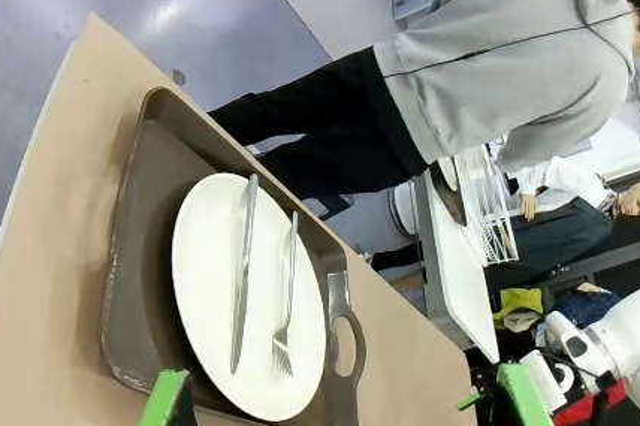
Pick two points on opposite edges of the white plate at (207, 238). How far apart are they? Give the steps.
Real span ≈ 25.1 cm
Edge pixels: (213, 175), (283, 419)
Span in the image = sqrt((283 - 213)^2 + (419 - 175)^2) = 254 px
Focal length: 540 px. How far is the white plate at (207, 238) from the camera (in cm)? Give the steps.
Distance = focal length * real span / span in the image = 540 * 25.1 / 254 = 53.4 cm
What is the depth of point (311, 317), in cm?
63.1
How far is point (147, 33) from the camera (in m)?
1.867
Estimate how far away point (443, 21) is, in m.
1.217
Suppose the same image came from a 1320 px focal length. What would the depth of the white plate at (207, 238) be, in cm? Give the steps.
Distance = focal length * real span / span in the image = 1320 * 25.1 / 254 = 130.4 cm
